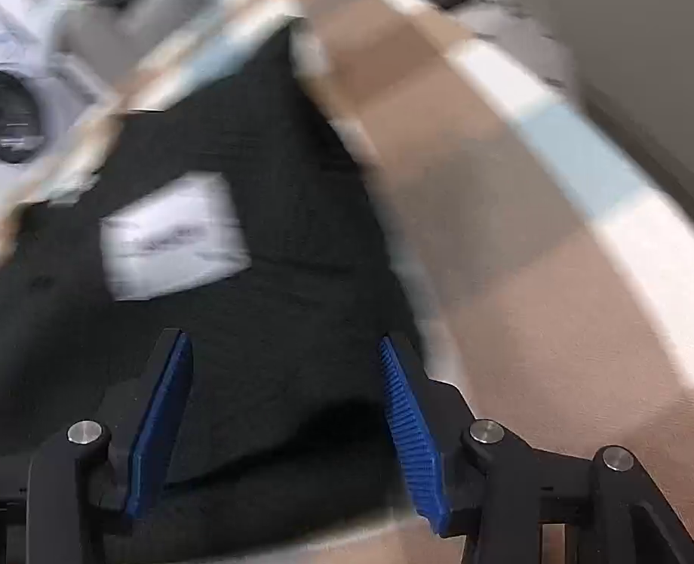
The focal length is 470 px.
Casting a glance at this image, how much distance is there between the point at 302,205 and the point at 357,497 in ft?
0.40

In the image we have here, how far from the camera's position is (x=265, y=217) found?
8.05 inches

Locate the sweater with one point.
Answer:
[260,313]

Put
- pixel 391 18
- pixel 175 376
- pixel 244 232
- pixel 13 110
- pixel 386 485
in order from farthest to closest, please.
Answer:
pixel 13 110, pixel 391 18, pixel 244 232, pixel 386 485, pixel 175 376

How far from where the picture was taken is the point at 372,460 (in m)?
0.15

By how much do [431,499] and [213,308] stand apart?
0.14m

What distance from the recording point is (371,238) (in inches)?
7.51

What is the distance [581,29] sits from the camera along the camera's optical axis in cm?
26.3

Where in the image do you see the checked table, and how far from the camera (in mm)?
(562, 254), 158 mm

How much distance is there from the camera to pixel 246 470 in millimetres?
162

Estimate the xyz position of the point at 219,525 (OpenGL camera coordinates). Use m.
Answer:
(-0.046, -0.097, -0.160)

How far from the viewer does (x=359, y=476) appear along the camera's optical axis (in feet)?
0.50

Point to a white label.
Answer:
(174,233)

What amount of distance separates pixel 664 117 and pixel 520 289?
19.1 centimetres

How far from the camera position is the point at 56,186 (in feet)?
1.62

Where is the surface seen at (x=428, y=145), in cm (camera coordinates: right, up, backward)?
(4.1, 6.5, -21.5)

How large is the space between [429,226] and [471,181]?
27 millimetres

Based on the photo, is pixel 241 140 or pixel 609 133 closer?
pixel 241 140

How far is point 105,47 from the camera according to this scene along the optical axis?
139.8 centimetres

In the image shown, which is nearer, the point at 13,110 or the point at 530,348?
the point at 530,348
